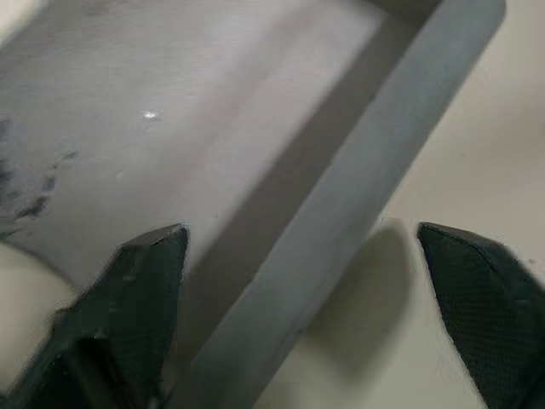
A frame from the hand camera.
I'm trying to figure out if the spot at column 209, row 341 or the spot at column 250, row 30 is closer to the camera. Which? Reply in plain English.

Looking at the spot at column 209, row 341 and the spot at column 250, row 30, the camera sits closer to the spot at column 209, row 341.

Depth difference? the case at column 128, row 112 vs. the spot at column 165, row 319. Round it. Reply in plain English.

Depth-wise, the case at column 128, row 112 exceeds the spot at column 165, row 319 by 5cm.

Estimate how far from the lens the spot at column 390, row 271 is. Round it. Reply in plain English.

In camera coordinates, the spot at column 390, row 271 has a depth of 11cm.

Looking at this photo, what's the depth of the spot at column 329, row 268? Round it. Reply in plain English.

From the look of it, the spot at column 329, row 268 is 8cm from the camera.

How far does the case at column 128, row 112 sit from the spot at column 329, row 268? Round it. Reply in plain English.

Straight-line distance, the spot at column 329, row 268 to the case at column 128, row 112: 10cm.

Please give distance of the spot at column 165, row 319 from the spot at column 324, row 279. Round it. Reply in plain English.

A string stretched from the spot at column 165, row 319 to the spot at column 324, row 279 would measure 4cm.

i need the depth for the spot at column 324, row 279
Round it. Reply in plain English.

Seen from the camera, the spot at column 324, row 279 lies at a depth of 8cm.

